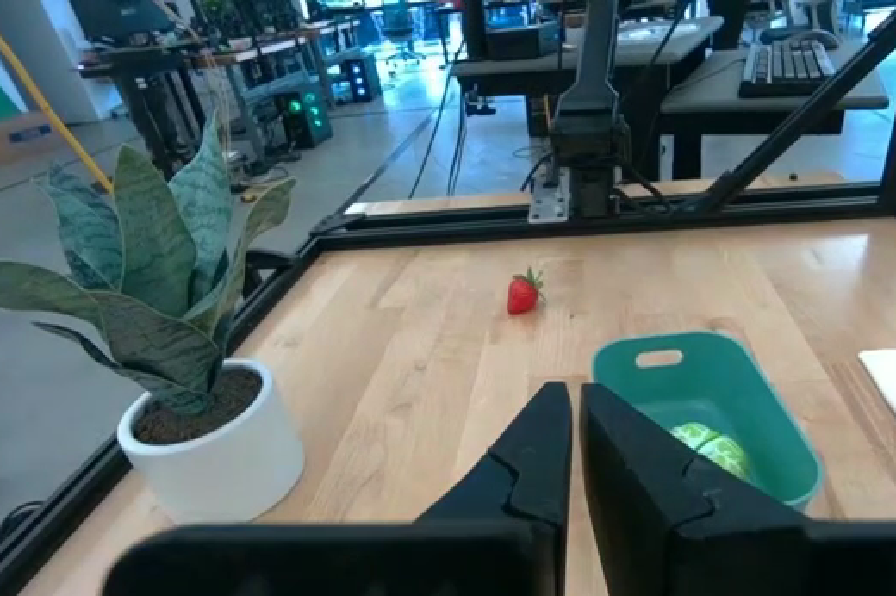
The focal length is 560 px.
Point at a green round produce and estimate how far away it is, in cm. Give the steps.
Position in the image: (719, 445)
Endpoints: (682, 426), (747, 465)
Apparent size = √((747 - 682)² + (465 - 426)²) = 76 px
Physical size ≈ 4.2 cm
Depth = focal length × physical size / apparent size = 560 × 4.2 / 76 = 30.9 cm
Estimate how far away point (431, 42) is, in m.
5.544
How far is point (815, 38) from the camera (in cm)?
124.2
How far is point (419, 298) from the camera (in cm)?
60.6
